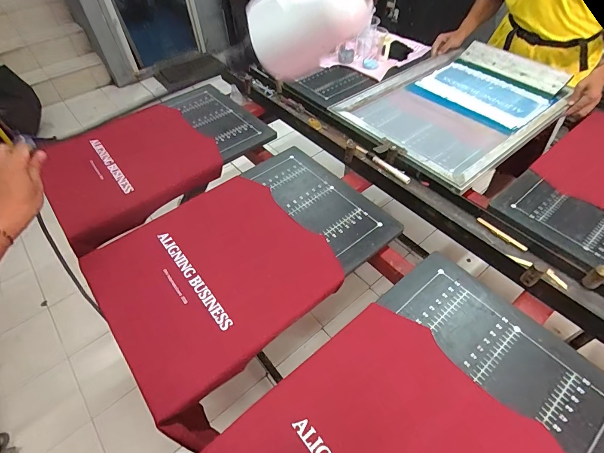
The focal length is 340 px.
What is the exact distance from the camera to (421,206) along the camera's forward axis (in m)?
0.817

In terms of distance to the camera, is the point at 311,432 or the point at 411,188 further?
the point at 411,188

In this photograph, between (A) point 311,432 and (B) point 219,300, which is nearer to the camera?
(A) point 311,432

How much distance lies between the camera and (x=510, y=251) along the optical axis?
723 mm

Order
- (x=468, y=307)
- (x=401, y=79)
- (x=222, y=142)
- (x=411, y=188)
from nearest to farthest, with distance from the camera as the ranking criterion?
(x=468, y=307) → (x=411, y=188) → (x=222, y=142) → (x=401, y=79)

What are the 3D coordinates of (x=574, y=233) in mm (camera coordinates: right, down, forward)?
(604, 15, 750)

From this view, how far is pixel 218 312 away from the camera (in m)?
0.645

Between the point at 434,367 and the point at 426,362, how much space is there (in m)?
0.015

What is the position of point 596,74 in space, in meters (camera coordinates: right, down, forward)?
(0.908, -0.466, 1.042)

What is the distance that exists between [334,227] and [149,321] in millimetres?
425

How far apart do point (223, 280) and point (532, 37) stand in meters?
1.324

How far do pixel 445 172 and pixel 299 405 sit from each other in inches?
25.63

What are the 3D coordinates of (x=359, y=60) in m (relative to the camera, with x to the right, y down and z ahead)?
(0.228, -0.660, 1.349)

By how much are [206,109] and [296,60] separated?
1.079 meters

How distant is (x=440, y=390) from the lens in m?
0.557

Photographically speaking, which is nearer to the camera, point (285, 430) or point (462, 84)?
point (285, 430)

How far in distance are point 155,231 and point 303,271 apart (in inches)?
14.20

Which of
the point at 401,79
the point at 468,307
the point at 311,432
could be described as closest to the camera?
the point at 311,432

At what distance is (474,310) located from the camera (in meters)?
0.634

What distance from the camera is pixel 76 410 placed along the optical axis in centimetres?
137.0

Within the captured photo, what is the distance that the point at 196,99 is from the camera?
47.85 inches

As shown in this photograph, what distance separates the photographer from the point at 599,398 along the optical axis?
1.752ft

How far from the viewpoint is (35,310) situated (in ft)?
5.707
